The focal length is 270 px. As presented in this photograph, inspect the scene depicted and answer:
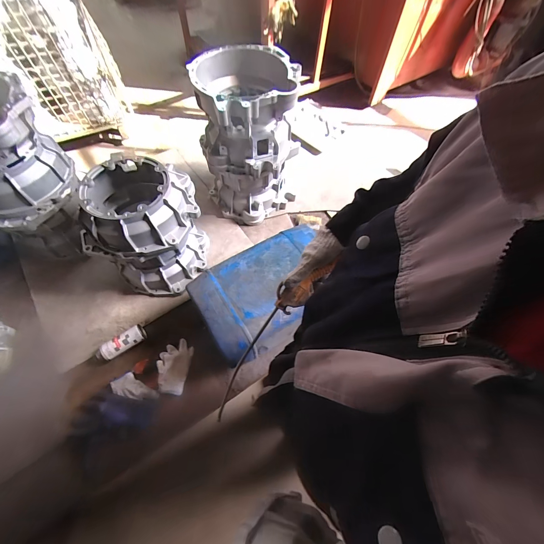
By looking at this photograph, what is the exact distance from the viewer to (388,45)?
136.9cm

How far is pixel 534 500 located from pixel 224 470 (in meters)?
1.211

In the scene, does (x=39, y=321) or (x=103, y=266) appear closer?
(x=39, y=321)

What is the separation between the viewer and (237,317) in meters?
0.746

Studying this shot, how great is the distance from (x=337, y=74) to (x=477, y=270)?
2.771 metres

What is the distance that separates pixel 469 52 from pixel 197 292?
216.1 centimetres

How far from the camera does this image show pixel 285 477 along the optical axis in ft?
3.554

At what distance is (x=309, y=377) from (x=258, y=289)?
56.7cm

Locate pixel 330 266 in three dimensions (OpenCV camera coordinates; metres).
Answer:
(0.102, -0.010, 0.471)

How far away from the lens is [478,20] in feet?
4.683

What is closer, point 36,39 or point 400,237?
point 400,237

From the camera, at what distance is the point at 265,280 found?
0.811 m

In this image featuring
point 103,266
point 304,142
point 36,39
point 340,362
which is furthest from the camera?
point 36,39

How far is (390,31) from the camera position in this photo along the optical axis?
1283 mm

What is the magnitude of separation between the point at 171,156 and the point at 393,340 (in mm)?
1655

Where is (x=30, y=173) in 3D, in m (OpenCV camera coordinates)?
(-0.760, -0.310, 0.852)

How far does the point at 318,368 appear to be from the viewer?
232 millimetres

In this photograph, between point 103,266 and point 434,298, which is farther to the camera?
point 103,266

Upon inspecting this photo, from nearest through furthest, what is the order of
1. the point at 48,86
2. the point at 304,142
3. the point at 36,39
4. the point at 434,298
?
1. the point at 434,298
2. the point at 304,142
3. the point at 36,39
4. the point at 48,86

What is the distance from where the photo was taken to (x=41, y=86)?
6.510ft

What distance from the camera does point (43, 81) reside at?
6.433 feet

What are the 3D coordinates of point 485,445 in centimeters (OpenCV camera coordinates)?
(10.9, 8.8, 13.8)

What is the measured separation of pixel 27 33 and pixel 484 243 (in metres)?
2.818
